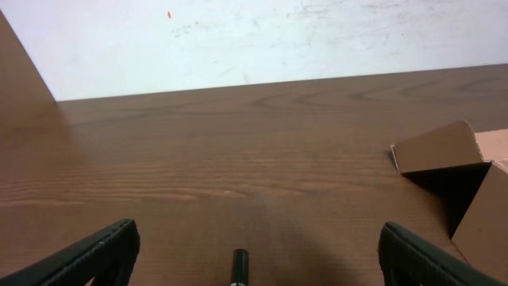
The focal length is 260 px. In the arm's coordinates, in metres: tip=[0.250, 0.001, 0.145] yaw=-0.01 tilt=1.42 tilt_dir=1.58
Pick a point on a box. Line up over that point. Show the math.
Box: at (448, 148)
Where the gripper would land: below the picture
Error right in the picture: about 0.169 m
Error up in the picture: about 0.131 m
Picture right, in the arm's axes = (cos(yaw), sin(yaw)) = (cos(-0.01), sin(-0.01)) = (1.000, -0.010)
Picture up, in the arm's axes = (-sin(yaw), cos(yaw)) = (0.010, 1.000)
Move = error right * picture right + error up * picture up = 0.169 * (1.000, -0.010) + 0.131 * (0.010, 1.000) = (0.170, 0.129) m
Goal = tip + move = (0.250, 0.001) + (0.170, 0.129) = (0.420, 0.130) m
Distance to move = sqrt(0.170^2 + 0.129^2) = 0.213 m
Lined up before the move (within 0.02 m)? 0.213 >= 0.02, so no
